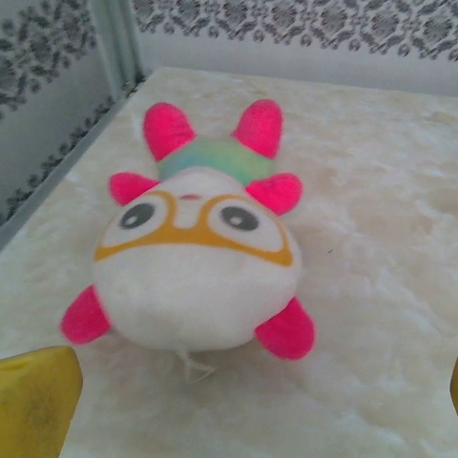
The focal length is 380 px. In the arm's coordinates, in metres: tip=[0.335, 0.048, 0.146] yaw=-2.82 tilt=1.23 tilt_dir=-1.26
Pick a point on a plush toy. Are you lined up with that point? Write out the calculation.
Plush toy: pixel (197, 248)
Where the gripper would land if it went straight down: below the image
Error right in the image ≈ -0.032 m
Error up in the image ≈ 0.085 m
Image right, in the arm's axes = (cos(yaw), sin(yaw)) = (cos(-2.82), sin(-2.82)) = (-0.949, -0.316)
Image up, in the arm's axes = (-sin(yaw), cos(yaw)) = (0.316, -0.949)
Move = error right × image right + error up × image up = -0.032 × (-0.949, -0.316) + 0.085 × (0.316, -0.949) = (0.057, -0.071) m
Goal = tip + move = (0.335, 0.048) + (0.057, -0.071) = (0.392, -0.023) m
Distance to move = √(0.057² + (-0.071)²) = 0.091 m
Lined up (within 0.02 m)? 0.091 ≥ 0.02, so no
